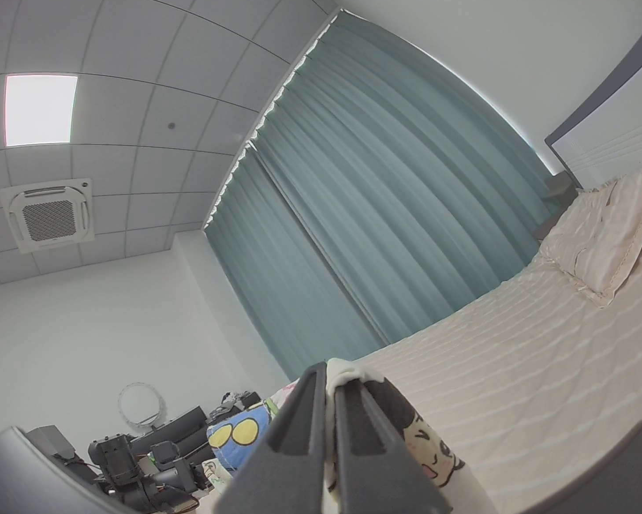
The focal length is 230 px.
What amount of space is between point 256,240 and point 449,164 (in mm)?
2075

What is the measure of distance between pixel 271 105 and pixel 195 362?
311.6 cm

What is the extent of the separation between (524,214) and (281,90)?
239.5cm

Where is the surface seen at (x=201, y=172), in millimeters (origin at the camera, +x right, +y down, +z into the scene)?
(-1393, -971, 2378)

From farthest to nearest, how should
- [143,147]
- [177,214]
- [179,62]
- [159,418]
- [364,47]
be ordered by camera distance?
[177,214] > [159,418] > [143,147] > [364,47] > [179,62]

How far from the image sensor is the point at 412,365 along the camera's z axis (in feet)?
3.28

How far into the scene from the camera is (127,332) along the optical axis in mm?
2163

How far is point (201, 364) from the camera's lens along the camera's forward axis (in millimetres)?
2528

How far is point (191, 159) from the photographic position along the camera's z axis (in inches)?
83.68

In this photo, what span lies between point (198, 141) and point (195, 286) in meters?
1.79

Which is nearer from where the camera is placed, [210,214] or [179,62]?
[179,62]

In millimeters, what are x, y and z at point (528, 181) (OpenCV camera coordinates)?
(1303, -460, 1078)

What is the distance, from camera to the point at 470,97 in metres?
1.15

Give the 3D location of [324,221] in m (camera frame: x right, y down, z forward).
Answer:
(0.033, -0.314, 1.998)

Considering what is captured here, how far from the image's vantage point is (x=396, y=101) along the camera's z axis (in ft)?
4.71

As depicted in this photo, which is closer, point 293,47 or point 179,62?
point 179,62

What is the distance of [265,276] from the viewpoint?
2612 millimetres

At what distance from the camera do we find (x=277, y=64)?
5.703 feet

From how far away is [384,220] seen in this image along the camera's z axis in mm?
1690

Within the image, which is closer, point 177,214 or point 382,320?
point 382,320

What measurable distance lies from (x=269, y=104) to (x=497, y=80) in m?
2.08

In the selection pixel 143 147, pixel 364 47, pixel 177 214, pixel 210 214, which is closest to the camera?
pixel 364 47

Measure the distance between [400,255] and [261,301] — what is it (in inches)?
70.57
